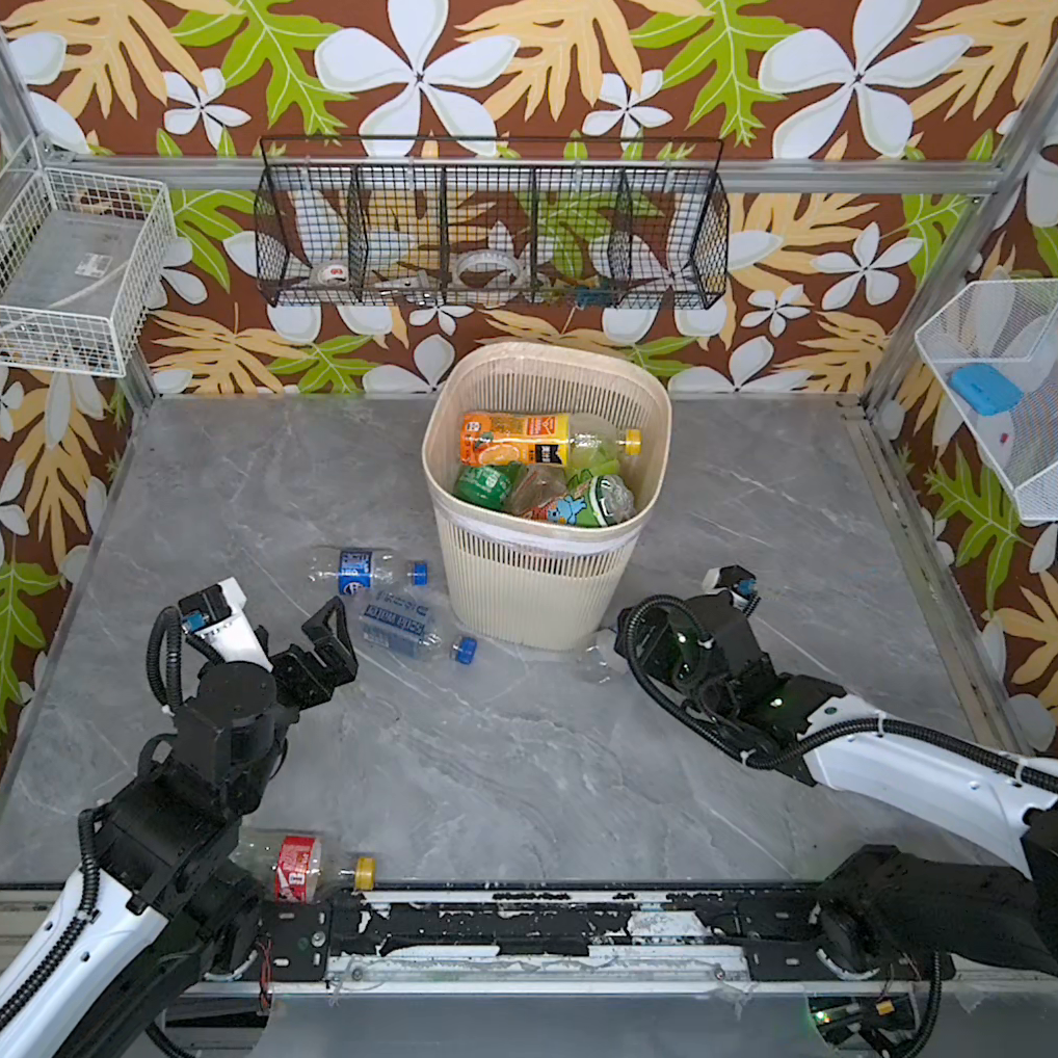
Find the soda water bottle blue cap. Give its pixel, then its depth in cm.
(399, 623), 92.0 cm
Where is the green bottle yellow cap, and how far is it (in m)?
(486, 484), 0.892 m
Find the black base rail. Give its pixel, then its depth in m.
(817, 930), 0.740 m
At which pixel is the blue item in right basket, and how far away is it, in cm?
(990, 392), 87.5 cm
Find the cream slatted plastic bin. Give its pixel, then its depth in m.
(530, 600), 0.937 m
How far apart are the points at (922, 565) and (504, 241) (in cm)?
73.2
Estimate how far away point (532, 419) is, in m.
0.85
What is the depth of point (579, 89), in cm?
87.6
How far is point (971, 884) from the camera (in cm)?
55.5
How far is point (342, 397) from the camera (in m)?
1.26
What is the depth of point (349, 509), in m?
1.09
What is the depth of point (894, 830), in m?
0.82
